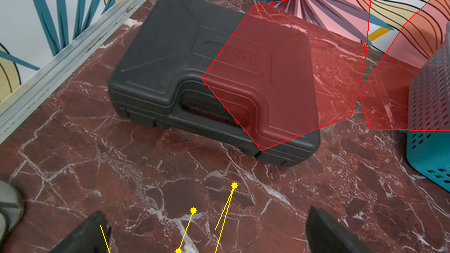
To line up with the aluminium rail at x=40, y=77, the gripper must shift left.
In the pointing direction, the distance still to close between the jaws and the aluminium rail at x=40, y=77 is 9.1 in.
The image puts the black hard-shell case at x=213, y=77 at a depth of 9.1 in.
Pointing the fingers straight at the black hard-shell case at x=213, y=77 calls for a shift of 0.2 in right and 0.2 in up.
